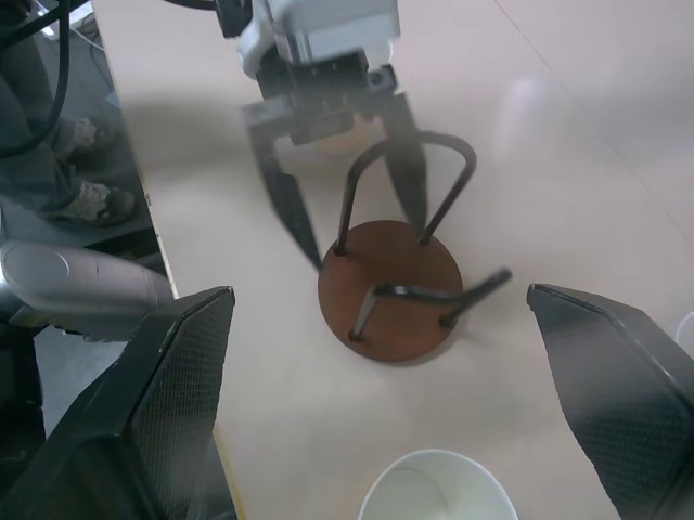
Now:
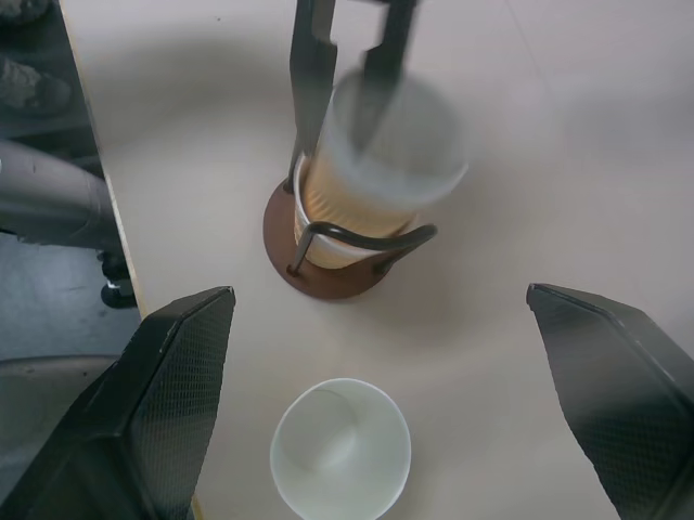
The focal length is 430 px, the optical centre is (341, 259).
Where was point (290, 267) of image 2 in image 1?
[351, 332]
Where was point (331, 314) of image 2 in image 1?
[401, 380]
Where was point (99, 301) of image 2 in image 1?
hidden
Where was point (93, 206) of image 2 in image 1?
[151, 299]
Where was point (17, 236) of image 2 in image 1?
[83, 336]
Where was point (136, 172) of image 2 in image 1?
[188, 256]
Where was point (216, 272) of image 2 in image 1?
[274, 347]
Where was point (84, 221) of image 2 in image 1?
[146, 313]
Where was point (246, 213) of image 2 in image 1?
[299, 282]
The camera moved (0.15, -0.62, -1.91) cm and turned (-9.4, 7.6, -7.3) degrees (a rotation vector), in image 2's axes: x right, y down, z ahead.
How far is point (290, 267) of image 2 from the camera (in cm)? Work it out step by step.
Match in image 1: (351, 332)
Lens distortion: small
Without the rotation = (351, 332) rotated by (9.4, -7.6, 7.3) degrees = (289, 258)
Shift in y = 258 − 267 = -9 px, too small to triangulate
Depth by eye ≈ 31.5 cm
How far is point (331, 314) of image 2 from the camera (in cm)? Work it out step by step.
Match in image 1: (401, 380)
Lens distortion: small
Without the rotation = (401, 380) rotated by (9.4, -7.6, 7.3) degrees = (332, 309)
Shift in y = 309 − 314 = -5 px, too small to triangulate
Depth by eye ≈ 32.2 cm
